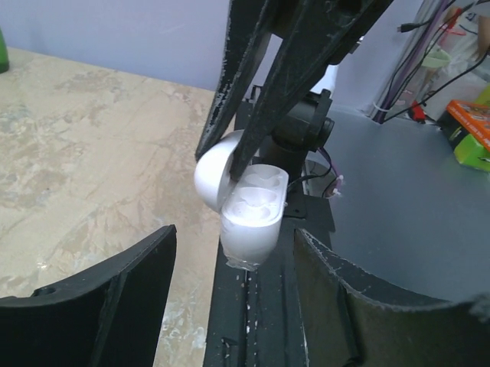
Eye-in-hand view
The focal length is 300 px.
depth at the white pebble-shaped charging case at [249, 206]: 12.0 cm.
